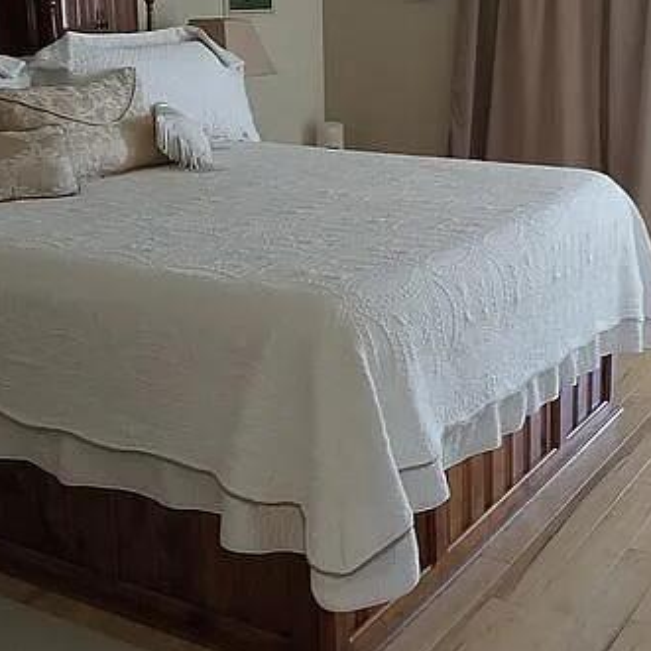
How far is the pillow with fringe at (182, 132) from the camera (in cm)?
367.4
